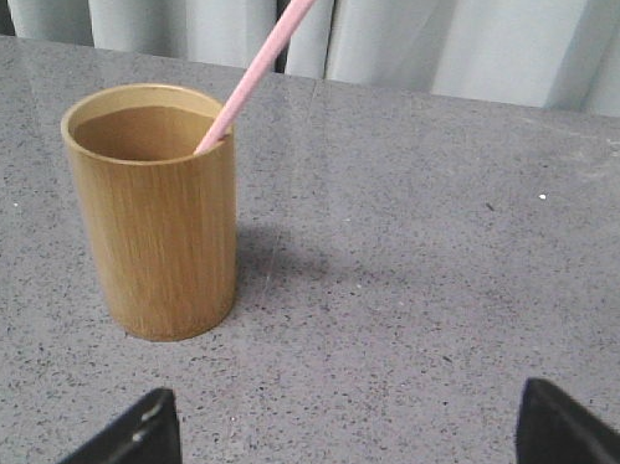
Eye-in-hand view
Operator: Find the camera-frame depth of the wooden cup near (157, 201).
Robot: 29.6 cm
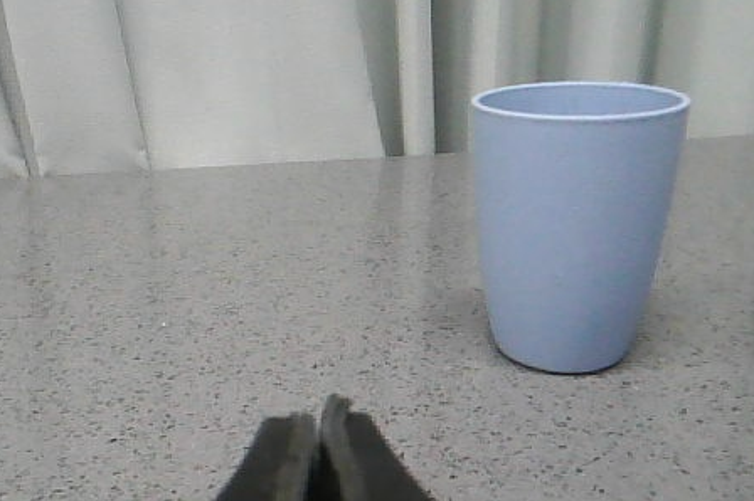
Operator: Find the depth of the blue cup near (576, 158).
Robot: 28.5 cm
